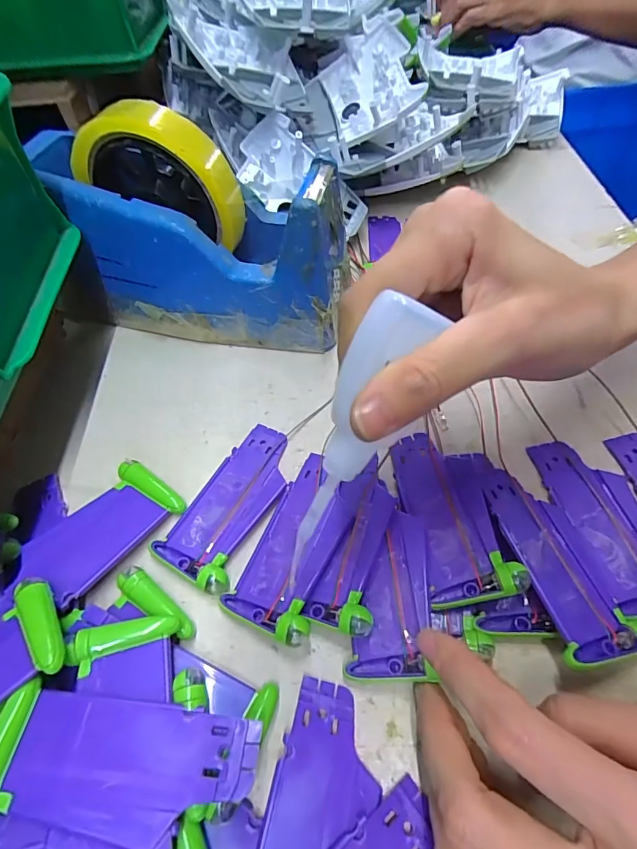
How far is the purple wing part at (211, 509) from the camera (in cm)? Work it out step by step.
Endpoints: (287, 438), (175, 570)
True span ~ 9.0 cm
Span in pixels = sqrt((287 - 175)**2 + (570 - 438)**2) = 173 px
Focal length ~ 440 px
Depth = focal length * true span / span in pixels = 440 * 9.0 / 173 = 22.9 cm
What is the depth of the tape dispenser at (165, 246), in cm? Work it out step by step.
Endpoints: (27, 156), (341, 207)
True span ~ 19.5 cm
Span in pixels = sqrt((341 - 27)**2 + (207 - 156)**2) = 318 px
Depth = focal length * true span / span in pixels = 440 * 19.5 / 318 = 27.0 cm
